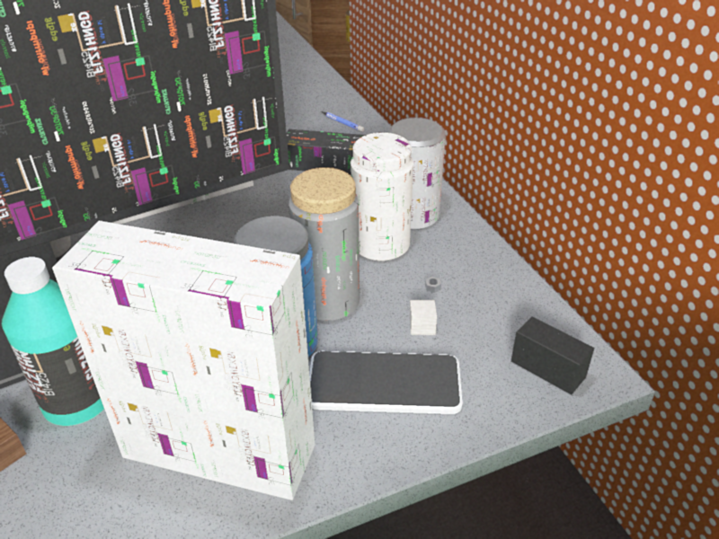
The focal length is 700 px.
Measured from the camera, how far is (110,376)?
529 mm

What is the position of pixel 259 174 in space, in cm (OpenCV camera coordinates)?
(-11.2, -10.6, 77.7)

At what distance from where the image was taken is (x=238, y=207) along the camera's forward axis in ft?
2.951

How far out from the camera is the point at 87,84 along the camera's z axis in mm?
627

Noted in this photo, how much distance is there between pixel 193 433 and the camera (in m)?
0.546

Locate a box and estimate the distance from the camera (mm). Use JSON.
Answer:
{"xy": [552, 355], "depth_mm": 641}

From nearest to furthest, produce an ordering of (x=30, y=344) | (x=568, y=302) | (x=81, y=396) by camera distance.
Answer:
(x=30, y=344) → (x=81, y=396) → (x=568, y=302)

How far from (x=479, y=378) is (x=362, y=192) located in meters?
0.234

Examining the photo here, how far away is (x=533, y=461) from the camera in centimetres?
147.5

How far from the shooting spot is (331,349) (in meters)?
0.699

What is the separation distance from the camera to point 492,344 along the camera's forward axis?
703 mm

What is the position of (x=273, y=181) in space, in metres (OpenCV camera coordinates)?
(-0.117, -0.119, 0.946)

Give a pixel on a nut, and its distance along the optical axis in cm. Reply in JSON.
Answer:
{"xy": [432, 284], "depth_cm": 77.6}

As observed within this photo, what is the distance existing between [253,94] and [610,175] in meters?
0.657

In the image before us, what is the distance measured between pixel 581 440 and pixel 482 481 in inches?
8.59

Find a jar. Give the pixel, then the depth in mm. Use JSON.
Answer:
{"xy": [330, 237], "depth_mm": 657}

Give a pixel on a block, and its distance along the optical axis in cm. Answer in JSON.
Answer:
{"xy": [422, 317], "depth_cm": 70.0}

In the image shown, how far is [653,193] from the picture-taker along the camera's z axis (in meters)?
1.046

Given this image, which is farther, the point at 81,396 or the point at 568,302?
the point at 568,302

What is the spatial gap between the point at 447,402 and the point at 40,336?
1.152 feet

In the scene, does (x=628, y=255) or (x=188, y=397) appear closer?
(x=188, y=397)
